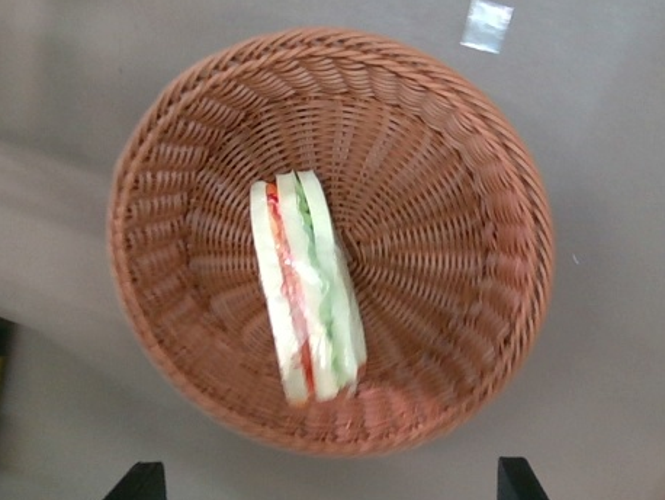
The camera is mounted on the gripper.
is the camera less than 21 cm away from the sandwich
nope

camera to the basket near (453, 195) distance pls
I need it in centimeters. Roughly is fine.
39 cm

